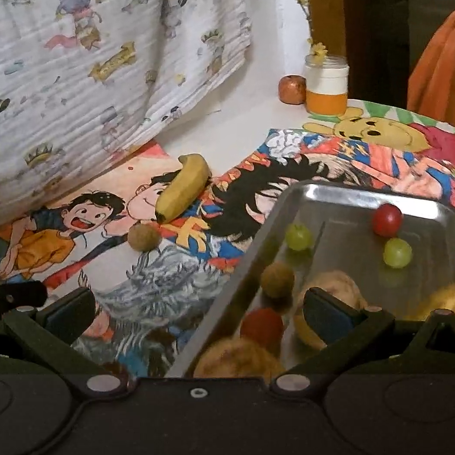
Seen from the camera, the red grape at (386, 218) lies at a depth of 26 centimeters.
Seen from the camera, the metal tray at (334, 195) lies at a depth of 33 centimeters.
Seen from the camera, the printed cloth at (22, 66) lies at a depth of 28 centimeters.
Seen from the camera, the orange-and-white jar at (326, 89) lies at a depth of 50 centimeters.
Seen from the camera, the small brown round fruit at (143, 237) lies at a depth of 30 centimeters.
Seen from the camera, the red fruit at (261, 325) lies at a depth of 19 centimeters.
